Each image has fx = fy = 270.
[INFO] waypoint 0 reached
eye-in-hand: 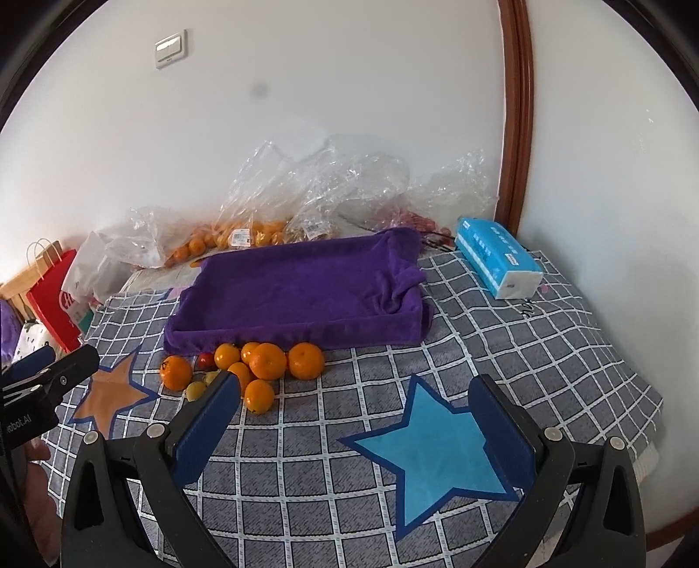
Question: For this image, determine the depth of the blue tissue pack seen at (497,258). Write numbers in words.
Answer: Three hundred forty-nine millimetres.

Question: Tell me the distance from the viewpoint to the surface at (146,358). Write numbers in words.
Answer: Two hundred ninety-seven millimetres.

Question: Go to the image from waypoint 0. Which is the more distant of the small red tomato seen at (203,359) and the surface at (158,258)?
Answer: The surface at (158,258).

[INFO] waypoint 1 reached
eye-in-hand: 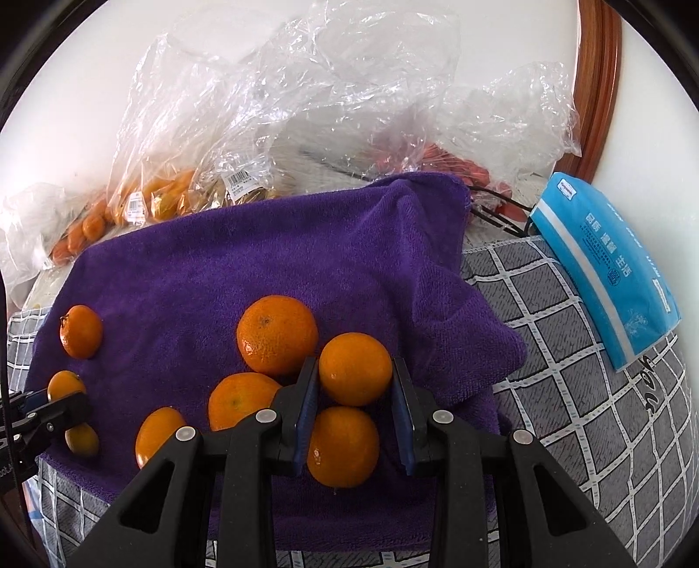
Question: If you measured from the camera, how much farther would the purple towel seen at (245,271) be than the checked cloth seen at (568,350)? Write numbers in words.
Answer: Fifty-two millimetres.

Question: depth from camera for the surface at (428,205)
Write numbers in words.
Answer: One hundred eighty-five millimetres.

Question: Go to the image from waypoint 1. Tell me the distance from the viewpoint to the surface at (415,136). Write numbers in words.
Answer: One hundred eighty-nine millimetres.

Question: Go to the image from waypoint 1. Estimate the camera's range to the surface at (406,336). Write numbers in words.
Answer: One hundred thirty-eight millimetres.

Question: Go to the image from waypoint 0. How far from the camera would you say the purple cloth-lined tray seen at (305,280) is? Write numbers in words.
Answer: Four hundred twenty-one millimetres.

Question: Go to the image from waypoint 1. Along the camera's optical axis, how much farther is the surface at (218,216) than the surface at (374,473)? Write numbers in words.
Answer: Eighty-two millimetres.

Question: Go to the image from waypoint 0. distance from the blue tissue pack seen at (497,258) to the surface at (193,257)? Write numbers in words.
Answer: Five hundred ninety-five millimetres.

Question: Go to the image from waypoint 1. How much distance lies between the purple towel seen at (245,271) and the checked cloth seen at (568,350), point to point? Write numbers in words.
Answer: Two hundred twenty-six millimetres.

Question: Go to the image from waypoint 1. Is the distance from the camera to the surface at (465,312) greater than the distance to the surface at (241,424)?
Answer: Yes.

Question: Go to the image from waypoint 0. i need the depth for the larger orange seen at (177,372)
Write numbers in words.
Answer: Two hundred fifty-six millimetres.

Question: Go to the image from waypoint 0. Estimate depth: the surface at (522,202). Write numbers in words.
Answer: Five hundred fifty-seven millimetres.

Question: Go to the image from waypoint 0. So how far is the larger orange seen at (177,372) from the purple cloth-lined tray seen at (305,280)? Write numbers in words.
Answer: Two hundred thirty-nine millimetres.

